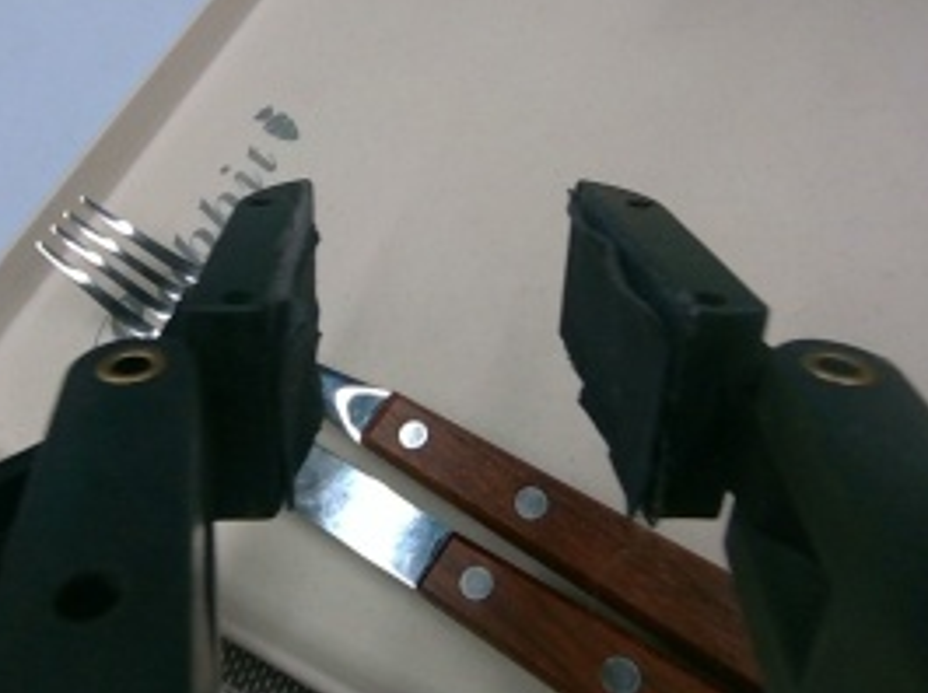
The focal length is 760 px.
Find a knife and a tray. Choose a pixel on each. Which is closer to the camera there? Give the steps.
Knife: at (642, 575), depth ≈ 12.8 cm
Tray: at (730, 40), depth ≈ 20.4 cm
Depths: 12.8 < 20.4
Closer to the camera: knife
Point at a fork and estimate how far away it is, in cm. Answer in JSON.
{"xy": [138, 285], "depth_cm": 20.5}
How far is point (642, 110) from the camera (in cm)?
19.8
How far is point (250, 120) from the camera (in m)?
0.24
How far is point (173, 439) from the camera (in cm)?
6.8
